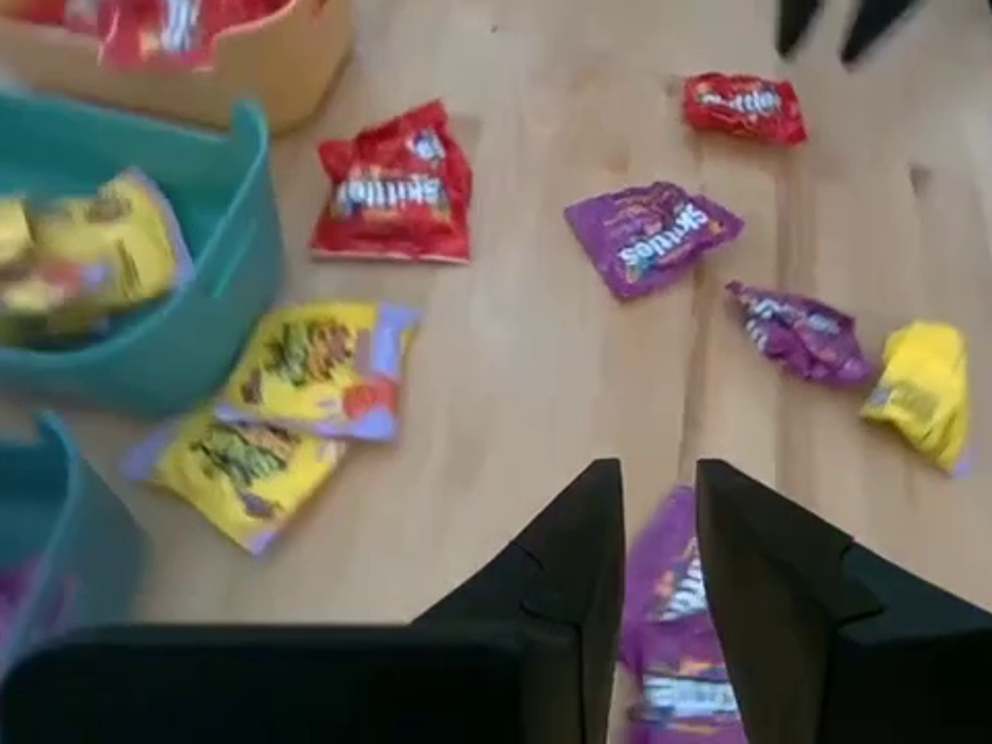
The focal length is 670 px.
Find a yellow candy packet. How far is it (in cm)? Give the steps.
Position in the image: (916, 401)
Edges: (914, 323), (914, 445)
Size in the image = 445 - 323 = 122 px
Real size ~ 6.4 cm
Depth = focal length * real size / size in the image = 670 * 6.4 / 122 = 35.1 cm
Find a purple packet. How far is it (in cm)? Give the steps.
Position in the image: (802, 331)
Edges: (744, 313), (871, 364)
Size in the image = sqrt((871 - 744)**2 + (364 - 313)**2) = 137 px
Real size ~ 7.2 cm
Depth = focal length * real size / size in the image = 670 * 7.2 / 137 = 35.2 cm
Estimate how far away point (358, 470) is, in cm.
30.4
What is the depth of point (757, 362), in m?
0.36
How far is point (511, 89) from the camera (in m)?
0.44
